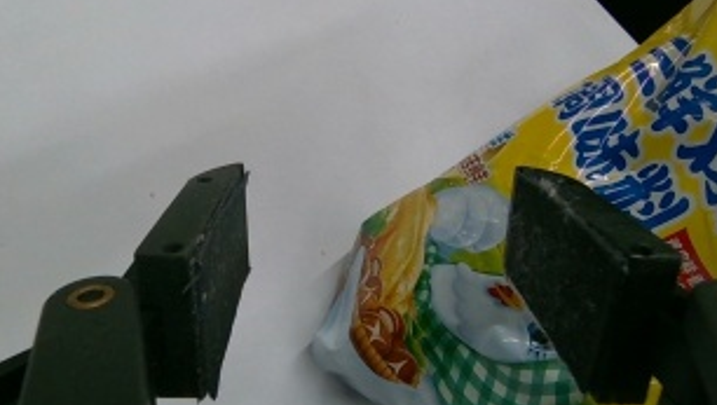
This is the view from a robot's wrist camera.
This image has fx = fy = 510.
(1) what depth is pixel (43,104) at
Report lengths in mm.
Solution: 196 mm, roughly.
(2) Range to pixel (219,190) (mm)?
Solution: Approximately 93 mm.
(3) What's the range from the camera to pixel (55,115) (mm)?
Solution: 196 mm.
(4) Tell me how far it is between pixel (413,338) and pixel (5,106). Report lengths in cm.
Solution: Roughly 17.6 cm in a straight line.
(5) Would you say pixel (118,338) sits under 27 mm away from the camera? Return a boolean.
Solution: False
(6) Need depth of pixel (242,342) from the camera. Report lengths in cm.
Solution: Roughly 19.3 cm from the viewpoint.
